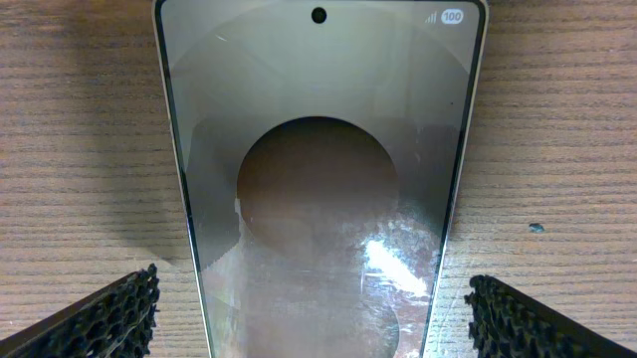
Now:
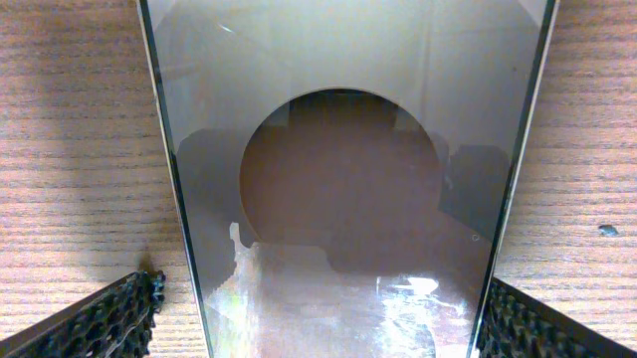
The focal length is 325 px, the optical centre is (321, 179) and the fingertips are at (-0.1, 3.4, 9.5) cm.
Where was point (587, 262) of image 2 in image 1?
[522, 253]
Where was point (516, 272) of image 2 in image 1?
[465, 263]
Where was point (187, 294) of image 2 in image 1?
[189, 284]
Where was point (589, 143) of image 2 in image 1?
[518, 158]
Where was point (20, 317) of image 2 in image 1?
[39, 306]
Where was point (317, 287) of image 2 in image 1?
[300, 274]
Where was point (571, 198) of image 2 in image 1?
[507, 201]
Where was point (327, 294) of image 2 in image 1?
[309, 281]
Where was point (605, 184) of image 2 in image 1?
[532, 190]
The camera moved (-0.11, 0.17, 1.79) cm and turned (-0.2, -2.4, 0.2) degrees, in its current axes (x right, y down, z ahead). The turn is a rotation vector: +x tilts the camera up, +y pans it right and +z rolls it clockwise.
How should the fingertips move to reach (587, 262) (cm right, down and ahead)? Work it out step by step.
Same point in image 1: (522, 253)
Lens distortion: small
Corrected for the turn = (522, 253) rotated by (0.2, 2.4, -0.2) degrees = (541, 253)
Disparity in x = 541 - 587 = -46 px
Pixels from centre = 541 - 321 = 220 px
Depth = (focal length * move right - pixels from centre * move ahead) / disparity = (325 * (-0.11) - 220 * 1.79) / (-46) = (-35.75 - 393.8) / (-46) = -429.55 / (-46) = 9.3 cm
Right of the camera = (x - centre x) * depth / focal length = (587 - 321) * 9.3 / 325 = 7.6 cm
Down from the camera = (y - centre y) * depth / focal length = (262 - 179) * 9.3 / 325 = 2.4 cm
Offset = (right, down, depth) - fingertips = (7.6, 2.4, 9.3) - (-0.1, 3.4, 9.5) = (7.7, -1.0, -0.2) cm
Would the fingertips close on that exact spot? no
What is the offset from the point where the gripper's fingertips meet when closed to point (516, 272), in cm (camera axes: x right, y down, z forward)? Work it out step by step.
Same point in image 1: (465, 263)
Lens distortion: small
Corrected for the turn = (465, 263) rotated by (0.2, 2.4, -0.2) degrees = (482, 263)
Disparity in x = 482 - 516 = -34 px
Pixels from centre = 482 - 321 = 161 px
Depth = (focal length * move right - pixels from centre * move ahead) / disparity = (325 * (-0.11) - 161 * 1.79) / (-34) = (-35.75 - 288.19) / (-34) = -323.94 / (-34) = 9.5 cm
Right of the camera = (x - centre x) * depth / focal length = (516 - 321) * 9.5 / 325 = 5.7 cm
Down from the camera = (y - centre y) * depth / focal length = (272 - 179) * 9.5 / 325 = 2.7 cm
Offset = (right, down, depth) - fingertips = (5.7, 2.7, 9.5) - (-0.1, 3.4, 9.5) = (5.8, -0.7, 0.0) cm
Would the fingertips close on that exact spot? no
